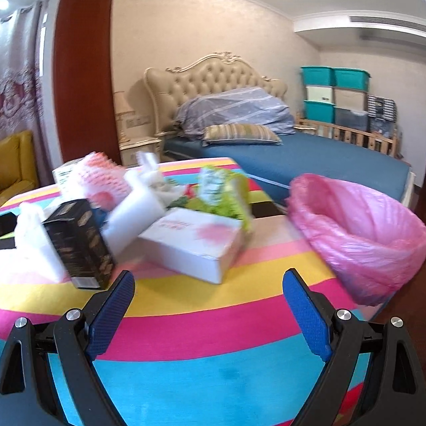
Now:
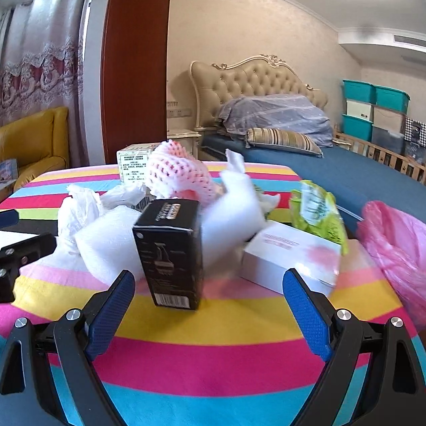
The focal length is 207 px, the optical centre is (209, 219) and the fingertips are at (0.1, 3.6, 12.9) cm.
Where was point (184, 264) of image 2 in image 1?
[77, 247]
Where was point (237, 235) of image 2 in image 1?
[138, 224]
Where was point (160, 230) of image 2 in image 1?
[54, 222]
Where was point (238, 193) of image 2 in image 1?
[138, 188]
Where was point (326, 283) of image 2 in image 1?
[210, 256]
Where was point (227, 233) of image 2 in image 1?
[129, 223]
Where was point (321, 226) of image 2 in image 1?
[222, 206]
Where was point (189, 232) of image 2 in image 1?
[72, 220]
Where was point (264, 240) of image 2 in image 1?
[161, 225]
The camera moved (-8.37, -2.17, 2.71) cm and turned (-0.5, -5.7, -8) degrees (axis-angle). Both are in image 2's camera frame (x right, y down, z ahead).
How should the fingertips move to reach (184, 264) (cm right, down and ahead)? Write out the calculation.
In image 1: (77, 247)
Lens distortion: too large to triangulate
Depth ≈ 13.5 cm
Right of the camera = (x - centre x) * depth / focal length = (184 - 209) * 13.5 / 207 = -1.6 cm
Down from the camera = (y - centre y) * depth / focal length = (264 - 219) * 13.5 / 207 = 2.9 cm
From the fingertips = (right, down, depth) - fingertips = (-1.6, 2.9, 13.5) - (0.1, 3.6, 12.9) = (-1.7, -0.7, 0.6) cm
Between the fingers? maybe
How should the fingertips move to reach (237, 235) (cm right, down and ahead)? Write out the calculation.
In image 1: (138, 224)
Lens distortion: small
Corrected for the turn = (138, 224) rotated by (0.5, 5.7, 8) degrees = (160, 214)
Disparity in x = 160 - 237 = -77 px
Pixels from centre = 160 - 209 = -49 px
Depth = (focal length * move right - pixels from centre * move ahead) / disparity = (207 * (-8.37) - (-49) * 2.71) / (-77) = (-1732.59 - (-132.79)) / (-77) = -1599.8 / (-77) = 20.8 cm
Right of the camera = (x - centre x) * depth / focal length = (237 - 209) * 20.8 / 207 = 2.8 cm
Down from the camera = (y - centre y) * depth / focal length = (235 - 219) * 20.8 / 207 = 1.6 cm
From the fingertips = (right, down, depth) - fingertips = (2.8, 1.6, 20.8) - (0.1, 3.6, 12.9) = (2.7, -2.0, 7.9) cm
Between the fingers? no
